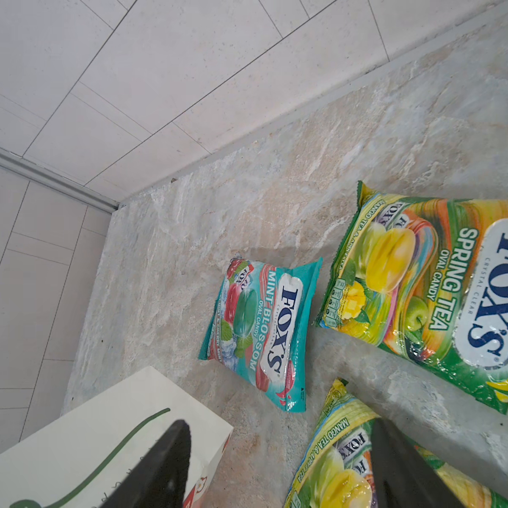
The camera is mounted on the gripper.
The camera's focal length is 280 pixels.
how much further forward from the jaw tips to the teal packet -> Around 184mm to go.
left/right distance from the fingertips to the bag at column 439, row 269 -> Probably 119mm to the right.
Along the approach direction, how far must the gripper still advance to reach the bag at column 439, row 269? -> It's 123mm.
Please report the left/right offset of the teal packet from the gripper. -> Roughly 19mm to the left.
